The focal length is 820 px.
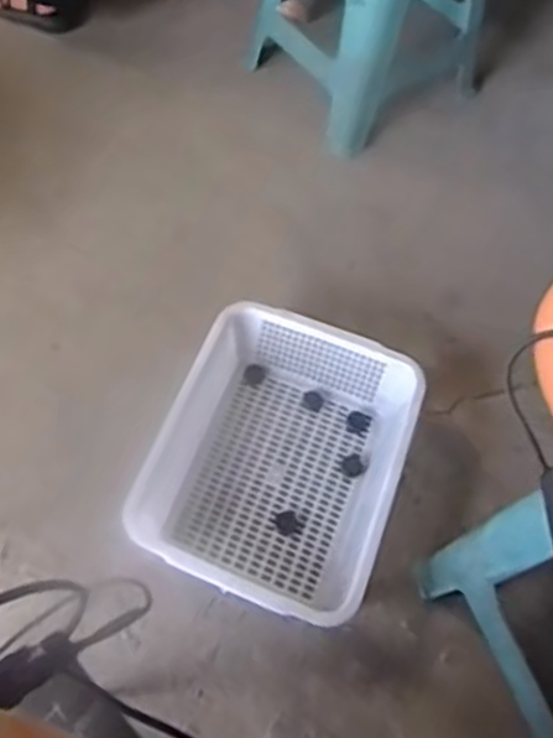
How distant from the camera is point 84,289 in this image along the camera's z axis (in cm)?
141.8

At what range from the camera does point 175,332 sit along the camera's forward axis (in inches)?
55.22

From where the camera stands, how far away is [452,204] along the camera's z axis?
5.264 feet

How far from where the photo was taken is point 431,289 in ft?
4.965

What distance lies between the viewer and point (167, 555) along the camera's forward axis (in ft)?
3.978

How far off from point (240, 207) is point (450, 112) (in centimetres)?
55.5

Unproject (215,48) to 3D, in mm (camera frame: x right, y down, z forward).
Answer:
(-130, -696, 1732)

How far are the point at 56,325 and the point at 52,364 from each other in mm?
76

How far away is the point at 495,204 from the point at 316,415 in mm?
573

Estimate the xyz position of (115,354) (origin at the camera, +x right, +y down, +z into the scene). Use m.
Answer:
(-0.266, -0.024, 1.347)

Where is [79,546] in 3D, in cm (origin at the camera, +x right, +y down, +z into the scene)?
(-28.6, 25.6, 120.4)

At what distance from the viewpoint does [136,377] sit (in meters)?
1.347

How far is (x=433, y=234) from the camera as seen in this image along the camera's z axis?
1.579m

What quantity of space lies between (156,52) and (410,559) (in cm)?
117.4

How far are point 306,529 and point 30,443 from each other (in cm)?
45.0

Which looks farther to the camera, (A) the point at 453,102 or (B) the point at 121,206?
(A) the point at 453,102

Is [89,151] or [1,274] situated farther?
[89,151]

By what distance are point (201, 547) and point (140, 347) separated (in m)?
0.342

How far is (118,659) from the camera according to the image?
115.3 cm

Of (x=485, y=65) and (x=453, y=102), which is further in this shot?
(x=485, y=65)

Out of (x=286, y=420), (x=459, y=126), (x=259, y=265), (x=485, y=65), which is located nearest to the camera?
(x=286, y=420)

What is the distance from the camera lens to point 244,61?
169.5 cm

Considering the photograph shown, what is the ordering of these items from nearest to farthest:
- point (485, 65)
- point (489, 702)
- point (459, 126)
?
point (489, 702) < point (459, 126) < point (485, 65)
